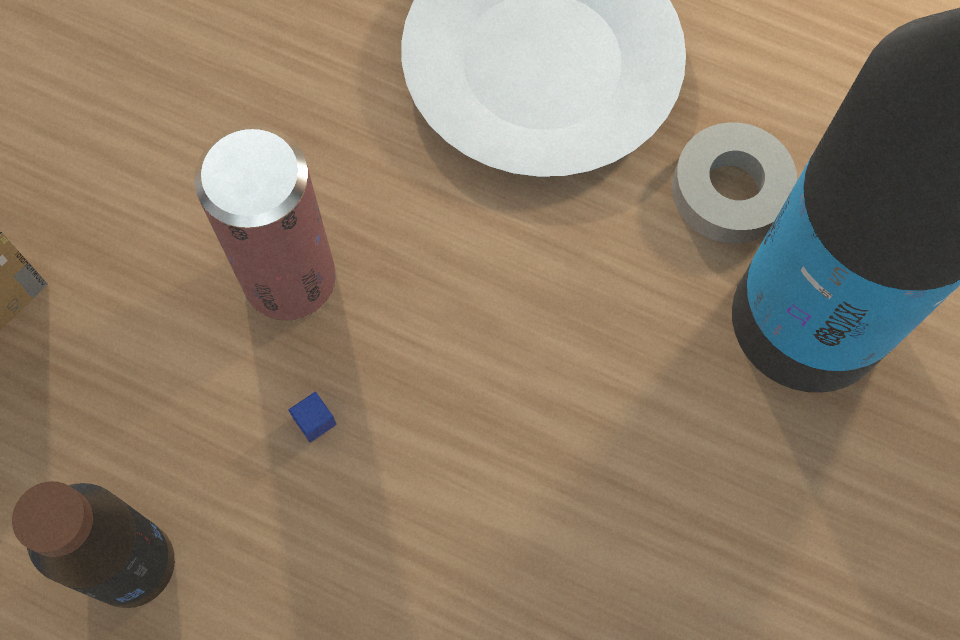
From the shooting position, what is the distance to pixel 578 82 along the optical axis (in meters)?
0.724

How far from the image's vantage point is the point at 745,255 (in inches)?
27.18

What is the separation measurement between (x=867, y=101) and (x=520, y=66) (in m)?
0.308

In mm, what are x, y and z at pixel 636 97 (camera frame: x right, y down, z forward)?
(93, -133, 713)

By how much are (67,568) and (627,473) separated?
0.289 meters

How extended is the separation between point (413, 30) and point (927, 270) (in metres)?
0.355

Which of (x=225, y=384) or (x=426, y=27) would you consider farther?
(x=426, y=27)

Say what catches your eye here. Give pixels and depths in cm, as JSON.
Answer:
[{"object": "plate", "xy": [544, 78], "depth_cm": 72.5}]

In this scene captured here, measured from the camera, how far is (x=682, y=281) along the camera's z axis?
2.246ft

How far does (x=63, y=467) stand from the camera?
2.114 feet

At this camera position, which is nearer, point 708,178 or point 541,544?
point 541,544

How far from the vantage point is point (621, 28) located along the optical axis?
735 mm

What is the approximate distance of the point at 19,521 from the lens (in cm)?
50.3

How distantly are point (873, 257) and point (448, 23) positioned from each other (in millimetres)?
333

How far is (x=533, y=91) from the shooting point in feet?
2.368

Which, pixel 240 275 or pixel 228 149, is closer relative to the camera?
pixel 228 149

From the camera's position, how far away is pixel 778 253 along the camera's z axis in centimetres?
57.7

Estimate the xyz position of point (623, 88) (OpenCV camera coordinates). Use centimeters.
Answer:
(8.6, -13.9, 72.1)
